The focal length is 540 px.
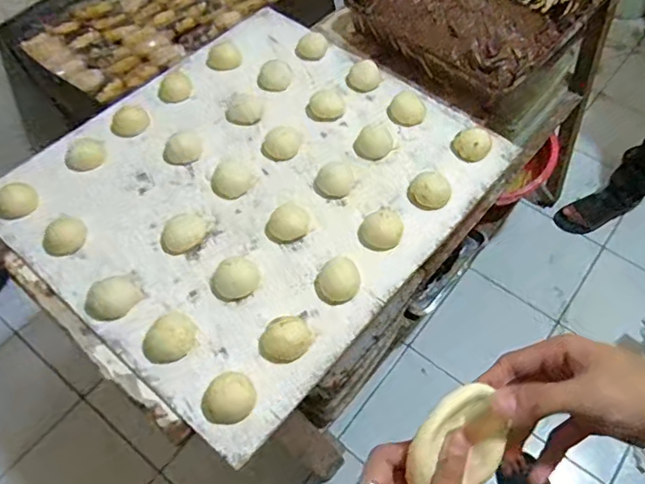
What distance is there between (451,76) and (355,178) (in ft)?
0.914

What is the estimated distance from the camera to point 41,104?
1765 millimetres

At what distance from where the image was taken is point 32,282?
32.38 inches

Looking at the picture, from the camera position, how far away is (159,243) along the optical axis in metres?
0.806

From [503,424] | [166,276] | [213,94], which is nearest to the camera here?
[503,424]

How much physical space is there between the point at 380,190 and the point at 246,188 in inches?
7.83

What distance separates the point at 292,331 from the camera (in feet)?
2.227

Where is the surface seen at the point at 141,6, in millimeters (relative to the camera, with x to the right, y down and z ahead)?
(-499, -677, 1647)

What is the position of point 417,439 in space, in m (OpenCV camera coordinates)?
(0.064, 0.130, 0.356)

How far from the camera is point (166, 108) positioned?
0.940 m

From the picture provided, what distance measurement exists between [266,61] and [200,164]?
248 millimetres

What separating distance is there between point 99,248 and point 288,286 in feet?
0.897

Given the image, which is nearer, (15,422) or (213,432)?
(213,432)

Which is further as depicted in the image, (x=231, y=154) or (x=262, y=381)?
(x=231, y=154)

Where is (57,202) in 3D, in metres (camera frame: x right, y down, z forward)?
(-0.365, -0.059, 0.860)

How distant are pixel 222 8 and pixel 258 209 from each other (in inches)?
38.67

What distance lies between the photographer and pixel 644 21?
198.7 cm

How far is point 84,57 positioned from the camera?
58.91 inches

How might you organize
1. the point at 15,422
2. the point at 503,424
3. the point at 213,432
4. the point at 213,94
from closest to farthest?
the point at 503,424 < the point at 213,432 < the point at 213,94 < the point at 15,422

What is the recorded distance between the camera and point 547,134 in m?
1.256

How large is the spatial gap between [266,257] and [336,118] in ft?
0.882

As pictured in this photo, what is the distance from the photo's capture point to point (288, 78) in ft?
3.041
